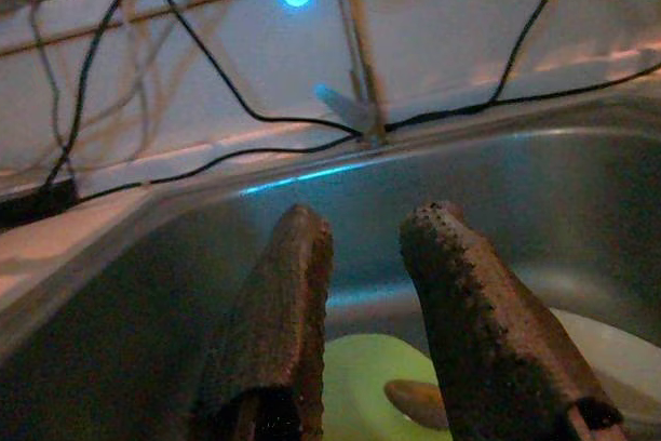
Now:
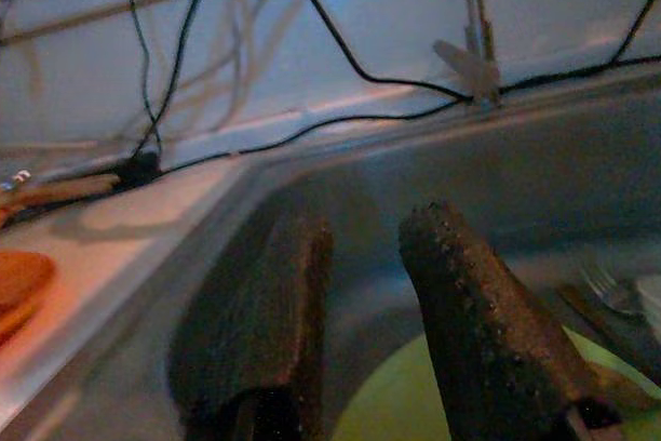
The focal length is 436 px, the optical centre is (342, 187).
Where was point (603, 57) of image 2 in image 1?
[484, 97]
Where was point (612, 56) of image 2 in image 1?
[492, 96]
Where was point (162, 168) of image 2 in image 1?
[81, 195]
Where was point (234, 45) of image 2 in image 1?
[138, 84]
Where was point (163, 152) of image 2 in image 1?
[80, 182]
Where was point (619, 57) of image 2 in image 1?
[498, 97]
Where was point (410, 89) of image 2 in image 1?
[306, 125]
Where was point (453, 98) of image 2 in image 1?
[347, 134]
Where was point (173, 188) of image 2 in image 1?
[76, 219]
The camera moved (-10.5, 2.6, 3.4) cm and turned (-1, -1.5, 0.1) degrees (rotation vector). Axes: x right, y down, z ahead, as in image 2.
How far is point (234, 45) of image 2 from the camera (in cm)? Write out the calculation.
Same point in image 1: (138, 84)
Lens distortion: small
With the camera's turn undone = (138, 84) rotated by (1, 1.5, -0.1) degrees = (151, 78)
Disparity in x = 151 - 234 = -83 px
Pixels from centre = 151 - 342 = -191 px
Depth = (focal length × move right - pixels from centre × move ahead) / disparity = (436 × (-10.5) - (-191) × 3.4) / (-83) = (-4578 - (-649.4)) / (-83) = -3928.6 / (-83) = 47.3 cm
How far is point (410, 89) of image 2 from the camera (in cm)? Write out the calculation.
Same point in image 1: (306, 125)
Lens distortion: small
With the camera's turn undone = (306, 125) rotated by (1, 1.5, -0.1) degrees = (317, 117)
Disparity in x = 317 - 410 = -93 px
Pixels from centre = 317 - 342 = -25 px
Depth = (focal length × move right - pixels from centre × move ahead) / disparity = (436 × (-10.5) - (-25) × 3.4) / (-93) = (-4578 - (-85)) / (-93) = -4493 / (-93) = 48.3 cm
